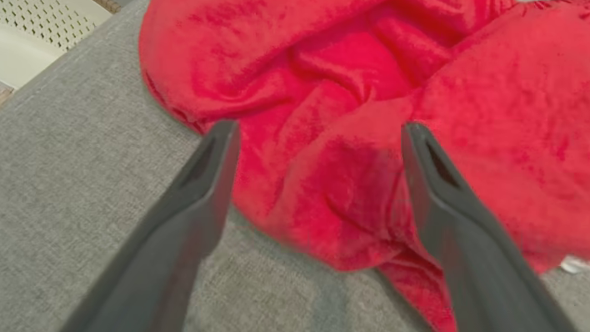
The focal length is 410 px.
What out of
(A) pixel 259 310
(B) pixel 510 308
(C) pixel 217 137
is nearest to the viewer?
(B) pixel 510 308

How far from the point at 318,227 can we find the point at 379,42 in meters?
0.080

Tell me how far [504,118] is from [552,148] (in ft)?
0.057

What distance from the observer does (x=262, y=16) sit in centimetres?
14.1

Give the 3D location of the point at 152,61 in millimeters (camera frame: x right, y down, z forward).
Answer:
(-53, -39, 149)

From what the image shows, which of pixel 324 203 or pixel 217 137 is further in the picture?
pixel 324 203

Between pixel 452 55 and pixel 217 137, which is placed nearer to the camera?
pixel 217 137

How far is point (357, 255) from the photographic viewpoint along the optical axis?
0.416 feet

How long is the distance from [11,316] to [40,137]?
2.47 inches

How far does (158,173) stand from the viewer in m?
0.155

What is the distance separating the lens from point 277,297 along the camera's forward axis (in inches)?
5.73

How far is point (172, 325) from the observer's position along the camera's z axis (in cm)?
7.0

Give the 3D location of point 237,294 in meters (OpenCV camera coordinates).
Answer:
(-0.019, 0.043, 0.144)

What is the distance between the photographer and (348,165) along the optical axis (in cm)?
11.8

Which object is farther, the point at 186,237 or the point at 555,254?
the point at 555,254

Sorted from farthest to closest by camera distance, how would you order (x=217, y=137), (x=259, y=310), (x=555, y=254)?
(x=259, y=310) → (x=555, y=254) → (x=217, y=137)

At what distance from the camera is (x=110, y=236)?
146 millimetres

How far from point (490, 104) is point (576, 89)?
0.032 m

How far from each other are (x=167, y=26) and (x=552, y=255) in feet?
0.487

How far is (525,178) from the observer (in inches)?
4.85

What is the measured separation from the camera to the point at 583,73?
0.138 m

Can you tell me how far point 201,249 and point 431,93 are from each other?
3.82 inches

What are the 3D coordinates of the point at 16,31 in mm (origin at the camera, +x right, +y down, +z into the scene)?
(-359, -173, 508)
